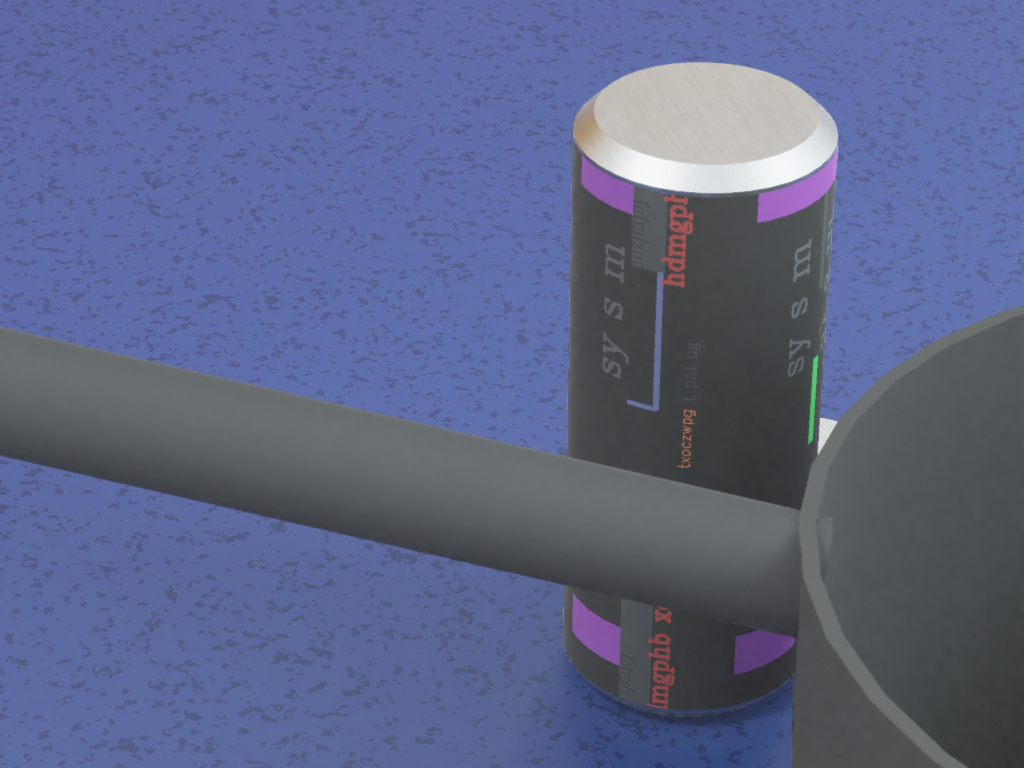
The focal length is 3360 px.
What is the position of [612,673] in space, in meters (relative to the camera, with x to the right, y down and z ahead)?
(0.021, 0.062, 0.717)

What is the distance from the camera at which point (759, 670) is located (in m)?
0.715

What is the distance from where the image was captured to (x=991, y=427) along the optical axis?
2.129 feet

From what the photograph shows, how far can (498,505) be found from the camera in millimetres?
575

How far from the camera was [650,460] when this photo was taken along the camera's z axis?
2.243 feet

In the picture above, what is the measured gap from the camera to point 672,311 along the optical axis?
66.4 cm

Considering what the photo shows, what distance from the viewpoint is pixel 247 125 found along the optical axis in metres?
0.955

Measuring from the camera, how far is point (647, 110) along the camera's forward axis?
67.0 cm

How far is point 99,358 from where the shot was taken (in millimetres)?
580

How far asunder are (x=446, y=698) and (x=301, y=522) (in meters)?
0.152

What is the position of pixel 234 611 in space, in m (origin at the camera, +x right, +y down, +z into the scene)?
(-0.062, 0.051, 0.753)

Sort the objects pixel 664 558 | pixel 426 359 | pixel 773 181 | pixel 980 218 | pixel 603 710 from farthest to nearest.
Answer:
1. pixel 980 218
2. pixel 426 359
3. pixel 603 710
4. pixel 773 181
5. pixel 664 558

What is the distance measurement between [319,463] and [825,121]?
15.0 cm

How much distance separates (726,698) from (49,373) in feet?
0.653

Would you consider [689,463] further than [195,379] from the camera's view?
Yes

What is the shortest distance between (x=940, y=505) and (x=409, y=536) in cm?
12.2

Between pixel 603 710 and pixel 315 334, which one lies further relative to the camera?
pixel 315 334
